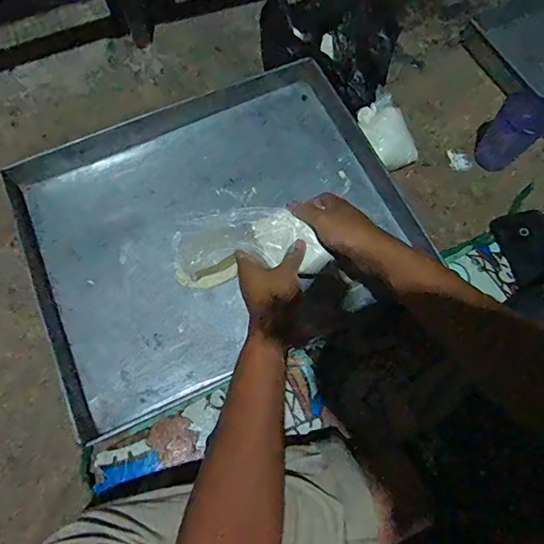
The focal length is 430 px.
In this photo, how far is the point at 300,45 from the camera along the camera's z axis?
69.6 centimetres

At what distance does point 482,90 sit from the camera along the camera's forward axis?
2.527 feet

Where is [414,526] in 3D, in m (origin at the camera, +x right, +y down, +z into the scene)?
(0.134, 0.238, 0.399)

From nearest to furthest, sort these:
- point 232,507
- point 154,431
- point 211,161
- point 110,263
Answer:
point 232,507 → point 154,431 → point 110,263 → point 211,161

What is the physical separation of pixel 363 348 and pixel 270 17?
57.7 cm

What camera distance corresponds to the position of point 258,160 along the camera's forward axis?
67.9 cm

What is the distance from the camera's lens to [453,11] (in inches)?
34.65

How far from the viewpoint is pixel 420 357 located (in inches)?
22.12

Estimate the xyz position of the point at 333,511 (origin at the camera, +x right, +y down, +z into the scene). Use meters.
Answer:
(0.057, 0.224, 0.399)

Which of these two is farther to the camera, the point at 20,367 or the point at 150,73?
the point at 150,73

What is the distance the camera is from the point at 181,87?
0.734 metres

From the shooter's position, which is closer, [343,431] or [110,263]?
[343,431]

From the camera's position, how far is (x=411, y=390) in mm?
550

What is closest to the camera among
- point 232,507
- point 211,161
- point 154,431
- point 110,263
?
point 232,507

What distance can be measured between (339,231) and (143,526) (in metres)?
0.350

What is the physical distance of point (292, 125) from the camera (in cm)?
69.5

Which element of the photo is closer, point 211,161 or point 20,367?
point 20,367

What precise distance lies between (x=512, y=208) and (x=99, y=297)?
0.631 meters

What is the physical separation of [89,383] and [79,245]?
7.88 inches

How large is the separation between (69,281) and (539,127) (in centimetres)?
76.0

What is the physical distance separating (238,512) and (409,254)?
0.972ft

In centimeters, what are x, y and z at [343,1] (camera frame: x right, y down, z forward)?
(12.1, -46.0, 72.7)

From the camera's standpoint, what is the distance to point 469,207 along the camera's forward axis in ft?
2.194
